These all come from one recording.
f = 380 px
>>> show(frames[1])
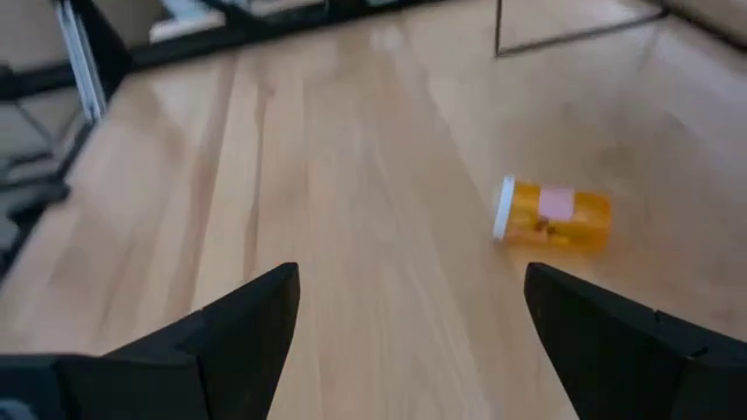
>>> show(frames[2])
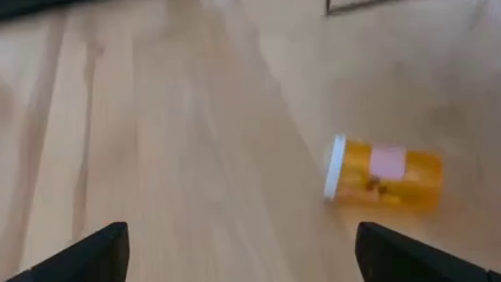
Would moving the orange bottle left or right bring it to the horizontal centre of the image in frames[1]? left
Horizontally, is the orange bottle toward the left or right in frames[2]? right
